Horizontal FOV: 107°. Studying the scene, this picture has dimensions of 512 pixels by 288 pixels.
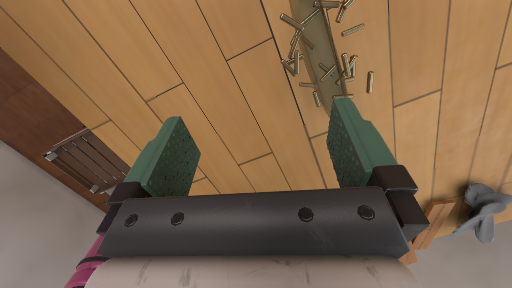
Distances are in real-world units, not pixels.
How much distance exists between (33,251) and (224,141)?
1.693 m

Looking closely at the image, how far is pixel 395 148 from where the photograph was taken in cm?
45.5

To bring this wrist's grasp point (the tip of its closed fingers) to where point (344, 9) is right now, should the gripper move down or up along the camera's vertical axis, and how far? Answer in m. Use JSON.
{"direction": "up", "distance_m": 0.128}

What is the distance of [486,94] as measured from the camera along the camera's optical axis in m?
0.386

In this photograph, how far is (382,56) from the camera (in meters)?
0.341

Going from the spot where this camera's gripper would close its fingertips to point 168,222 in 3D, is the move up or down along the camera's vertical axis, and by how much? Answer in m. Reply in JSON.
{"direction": "down", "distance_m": 0.036}

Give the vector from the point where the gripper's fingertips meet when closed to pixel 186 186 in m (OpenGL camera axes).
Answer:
(-0.046, -0.037, 0.008)

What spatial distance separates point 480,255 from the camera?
170.1 cm

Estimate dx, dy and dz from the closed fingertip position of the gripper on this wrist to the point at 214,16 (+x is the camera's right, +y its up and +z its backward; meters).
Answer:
(-0.066, 0.192, -0.170)

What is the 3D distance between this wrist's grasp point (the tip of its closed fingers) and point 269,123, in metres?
0.281

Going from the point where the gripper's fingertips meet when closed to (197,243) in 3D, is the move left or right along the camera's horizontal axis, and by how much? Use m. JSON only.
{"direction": "left", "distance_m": 0.019}

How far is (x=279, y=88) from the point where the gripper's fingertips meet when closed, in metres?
0.260

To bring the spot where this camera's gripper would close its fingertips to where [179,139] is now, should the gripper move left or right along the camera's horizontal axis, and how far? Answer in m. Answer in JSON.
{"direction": "left", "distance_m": 0.048}

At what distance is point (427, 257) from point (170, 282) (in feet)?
8.738

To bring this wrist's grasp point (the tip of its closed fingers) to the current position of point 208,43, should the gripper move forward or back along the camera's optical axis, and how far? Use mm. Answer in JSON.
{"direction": "forward", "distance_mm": 191}

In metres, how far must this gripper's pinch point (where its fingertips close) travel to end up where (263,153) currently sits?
0.323

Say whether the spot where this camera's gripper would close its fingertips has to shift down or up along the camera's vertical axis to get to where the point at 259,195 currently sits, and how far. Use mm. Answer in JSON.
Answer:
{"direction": "down", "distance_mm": 28}

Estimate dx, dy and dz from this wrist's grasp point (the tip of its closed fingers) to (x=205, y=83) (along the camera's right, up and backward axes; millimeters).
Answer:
(-96, 104, -227)

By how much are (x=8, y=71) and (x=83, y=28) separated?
129.0 centimetres

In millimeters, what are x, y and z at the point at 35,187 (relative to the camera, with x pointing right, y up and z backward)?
(-1530, -302, -1326)
